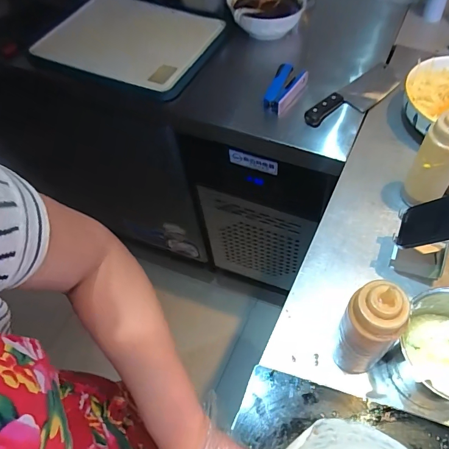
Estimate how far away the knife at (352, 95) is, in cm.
79.8
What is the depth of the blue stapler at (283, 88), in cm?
78.5
